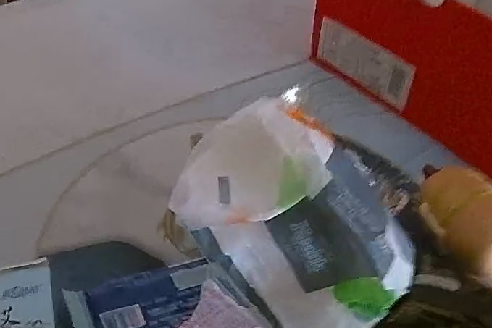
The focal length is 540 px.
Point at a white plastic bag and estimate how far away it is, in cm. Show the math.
Location: (282, 208)
Edges: (236, 280), (356, 167)
Span in pixels = sqrt((356 - 236)**2 + (280 - 167)**2) = 165 px
True span ~ 7.2 cm
Distance from the camera = focal length * true span / span in pixels = 540 * 7.2 / 165 = 23.6 cm
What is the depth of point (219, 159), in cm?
23.2
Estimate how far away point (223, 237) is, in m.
0.232
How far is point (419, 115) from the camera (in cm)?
40.3
